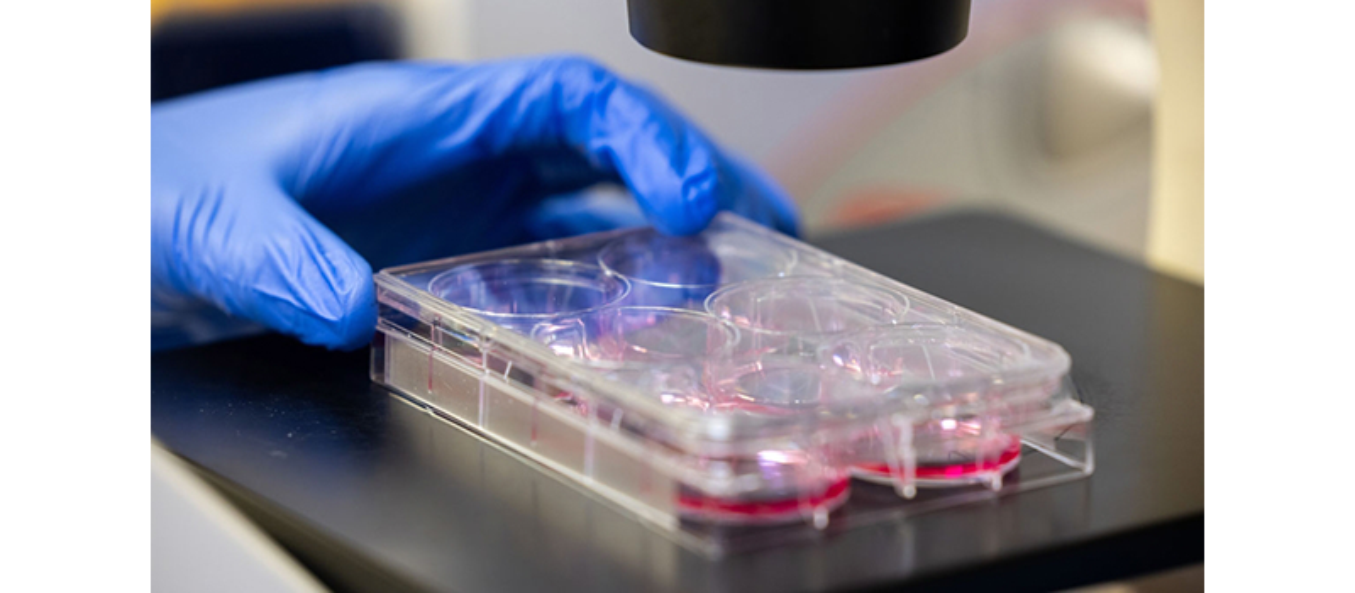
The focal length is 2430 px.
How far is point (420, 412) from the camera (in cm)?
44.1
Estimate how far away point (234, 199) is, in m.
0.490
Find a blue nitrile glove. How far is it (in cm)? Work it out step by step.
Location: (410, 180)
Edge pixels: (151, 210), (761, 175)
Size in the image = √((761 - 151)² + (210 - 175)²) = 611 px
Physical size ≈ 13.0 cm
Depth = focal length × physical size / size in the image = 2430 × 13.0 / 611 = 51.7 cm
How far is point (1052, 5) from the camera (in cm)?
67.0
